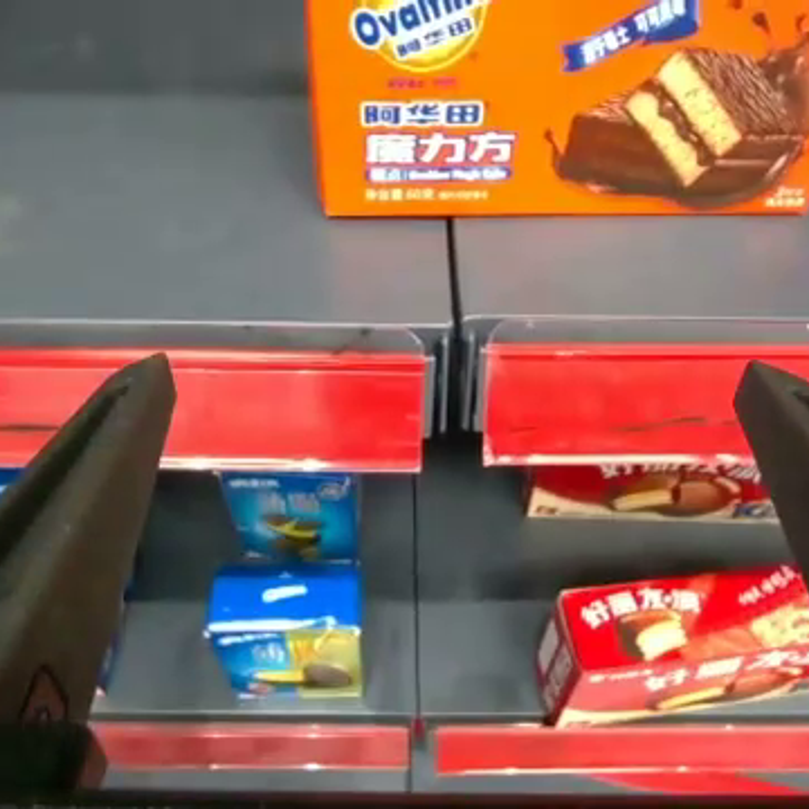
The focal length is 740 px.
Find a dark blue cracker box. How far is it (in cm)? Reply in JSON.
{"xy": [284, 621], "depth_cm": 47.3}
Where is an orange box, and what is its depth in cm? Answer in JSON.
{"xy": [504, 104], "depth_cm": 23.3}
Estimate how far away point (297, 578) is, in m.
0.490
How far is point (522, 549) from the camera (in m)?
0.652
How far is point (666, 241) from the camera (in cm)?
25.9
